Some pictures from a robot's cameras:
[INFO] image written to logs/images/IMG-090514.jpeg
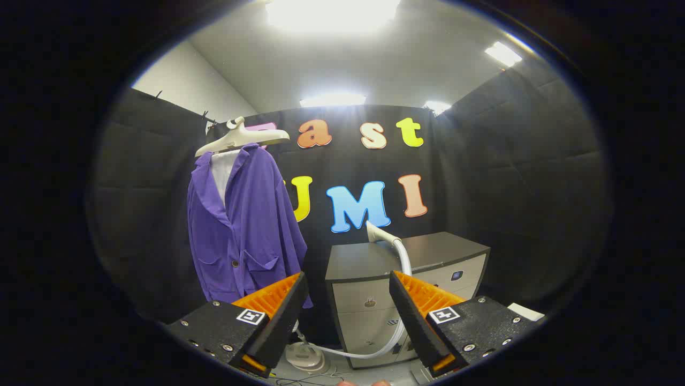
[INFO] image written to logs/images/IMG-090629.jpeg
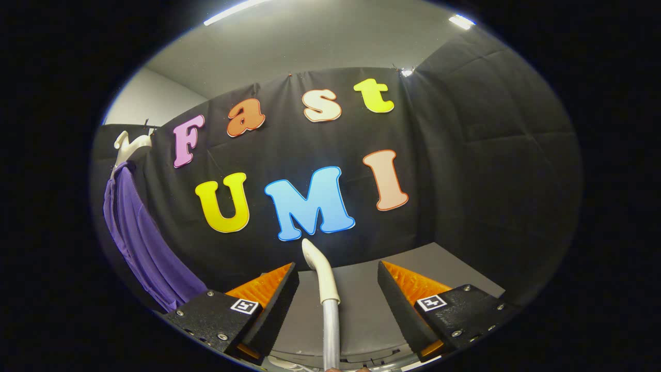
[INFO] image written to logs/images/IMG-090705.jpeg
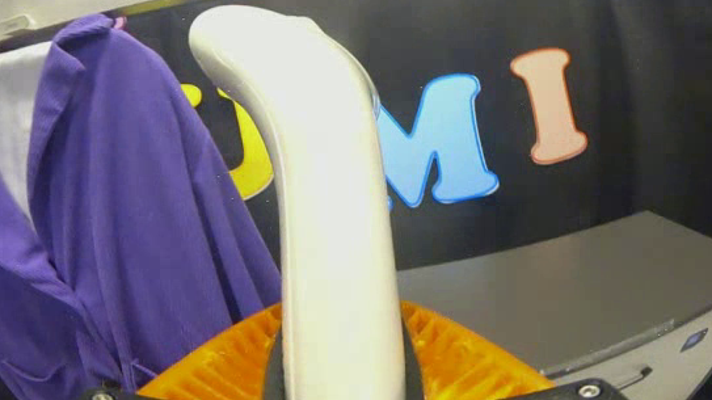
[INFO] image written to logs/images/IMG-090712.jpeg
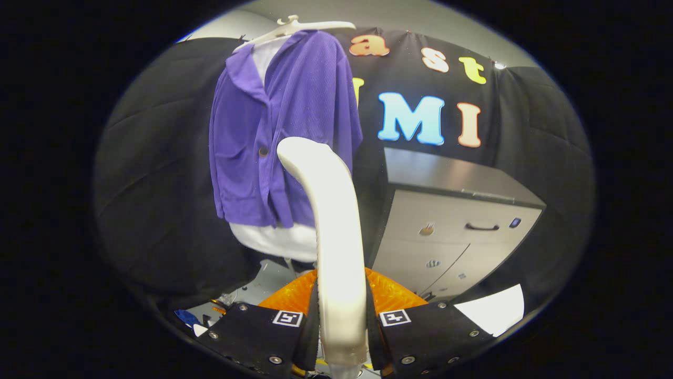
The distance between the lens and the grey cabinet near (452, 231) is 345 mm.
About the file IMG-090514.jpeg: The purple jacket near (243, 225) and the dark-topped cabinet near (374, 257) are 410 mm apart.
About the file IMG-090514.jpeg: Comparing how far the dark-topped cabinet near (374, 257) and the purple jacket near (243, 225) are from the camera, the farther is the dark-topped cabinet.
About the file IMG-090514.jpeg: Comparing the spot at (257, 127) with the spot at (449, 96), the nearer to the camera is the spot at (257, 127).
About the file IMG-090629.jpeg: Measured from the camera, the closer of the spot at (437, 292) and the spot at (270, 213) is the spot at (437, 292).
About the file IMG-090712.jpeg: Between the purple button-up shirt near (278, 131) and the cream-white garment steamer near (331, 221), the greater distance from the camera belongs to the purple button-up shirt.
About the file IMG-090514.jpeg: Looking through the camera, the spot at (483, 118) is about 642 mm away.
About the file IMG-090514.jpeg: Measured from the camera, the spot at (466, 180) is 884 mm away.
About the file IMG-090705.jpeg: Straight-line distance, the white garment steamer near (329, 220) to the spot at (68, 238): 308 mm.
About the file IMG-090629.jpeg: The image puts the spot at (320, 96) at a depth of 743 mm.
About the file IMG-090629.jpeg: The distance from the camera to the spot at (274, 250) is 700 mm.
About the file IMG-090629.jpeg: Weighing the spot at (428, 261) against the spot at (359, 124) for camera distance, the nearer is the spot at (428, 261).
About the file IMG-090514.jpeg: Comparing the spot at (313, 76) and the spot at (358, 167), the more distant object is the spot at (313, 76).
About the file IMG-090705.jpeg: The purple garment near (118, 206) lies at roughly 317 mm from the camera.
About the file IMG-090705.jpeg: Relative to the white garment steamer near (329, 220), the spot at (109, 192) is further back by 191 mm.
